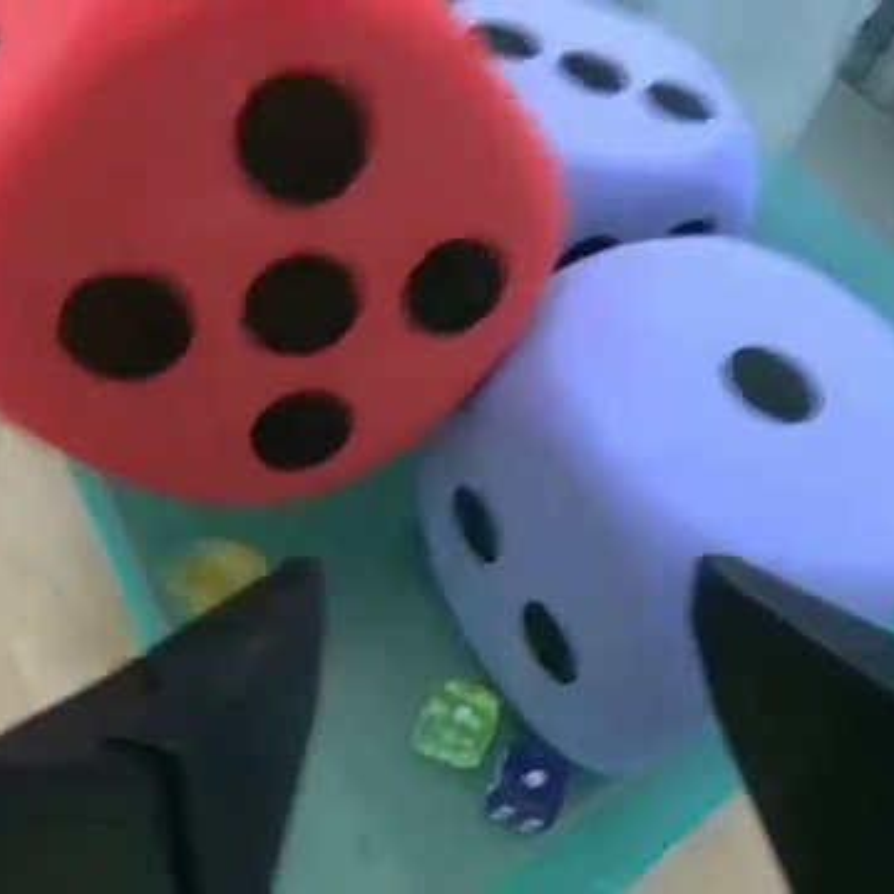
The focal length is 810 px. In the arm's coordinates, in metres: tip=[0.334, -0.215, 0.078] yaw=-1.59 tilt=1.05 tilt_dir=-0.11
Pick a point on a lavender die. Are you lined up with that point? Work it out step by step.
Lavender die: at (721, 520)
Where the gripper would land if lowered straight down: (418, 771)
Error right in the picture ≈ 0.032 m
Error up in the picture ≈ 0.012 m
Picture right, in the arm's axes = (cos(yaw), sin(yaw)) = (cos(-1.59), sin(-1.59)) = (-0.019, -1.000)
Picture up, in the arm's axes = (-sin(yaw), cos(yaw)) = (1.000, -0.019)
Move = error right × picture right + error up × picture up = 0.032 × (-0.019, -1.000) + 0.012 × (1.000, -0.019) = (0.011, -0.032) m
New position = tip + move = (0.334, -0.215) + (0.011, -0.032) = (0.345, -0.247) m
Distance to move = √(0.011² + (-0.032)²) = 0.034 m
Lined up (within 0.02 m)? 0.034 ≥ 0.02, so no
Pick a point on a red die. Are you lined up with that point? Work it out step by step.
Red die: at (189, 237)
Where the gripper would land if lowered straight down: (418, 771)
Error right in the picture ≈ -0.045 m
Error up in the picture ≈ 0.025 m
Picture right, in the arm's axes = (cos(yaw), sin(yaw)) = (cos(-1.59), sin(-1.59)) = (-0.019, -1.000)
Picture up, in the arm's axes = (-sin(yaw), cos(yaw)) = (1.000, -0.019)
Move = error right × picture right + error up × picture up = -0.045 × (-0.019, -1.000) + 0.025 × (1.000, -0.019) = (0.026, 0.045) m
New position = tip + move = (0.334, -0.215) + (0.026, 0.045) = (0.360, -0.170) m
Distance to move = √(0.026² + 0.045²) = 0.052 m
Lined up (within 0.02 m)? 0.052 ≥ 0.02, so no
